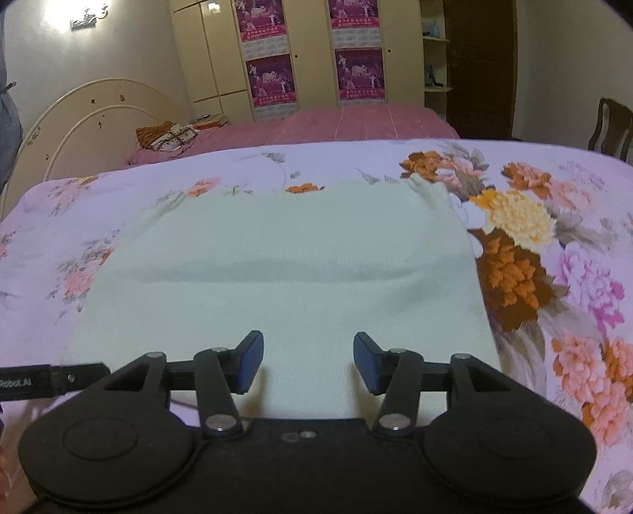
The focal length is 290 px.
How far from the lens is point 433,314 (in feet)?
0.641

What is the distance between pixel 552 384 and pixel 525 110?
11.343ft

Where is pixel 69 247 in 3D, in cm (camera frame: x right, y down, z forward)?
(-39.6, -3.9, 36.0)

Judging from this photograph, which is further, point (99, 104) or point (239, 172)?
point (99, 104)

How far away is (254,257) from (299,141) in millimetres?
1204

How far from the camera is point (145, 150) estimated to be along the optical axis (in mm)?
1603

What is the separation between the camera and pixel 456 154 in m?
0.402

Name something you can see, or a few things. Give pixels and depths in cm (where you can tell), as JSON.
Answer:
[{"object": "pink cover", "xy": [325, 127], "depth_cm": 145.4}, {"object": "wooden chair", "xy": [611, 127]}, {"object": "cream wardrobe", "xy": [309, 55], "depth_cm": 197.6}, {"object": "garment", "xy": [285, 269], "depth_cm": 25.1}]

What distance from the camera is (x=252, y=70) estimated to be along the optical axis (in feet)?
6.792

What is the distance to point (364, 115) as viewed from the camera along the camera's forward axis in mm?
1605

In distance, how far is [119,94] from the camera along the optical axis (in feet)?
4.403

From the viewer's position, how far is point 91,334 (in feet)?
0.723

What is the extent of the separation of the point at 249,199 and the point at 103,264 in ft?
0.669

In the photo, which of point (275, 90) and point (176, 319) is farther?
point (275, 90)

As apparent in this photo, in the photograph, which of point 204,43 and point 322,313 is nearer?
point 322,313

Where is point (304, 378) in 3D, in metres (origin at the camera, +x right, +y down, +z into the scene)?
(-0.005, 0.066, 0.176)

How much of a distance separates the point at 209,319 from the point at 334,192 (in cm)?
20.6

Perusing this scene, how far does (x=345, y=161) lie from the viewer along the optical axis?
418 millimetres
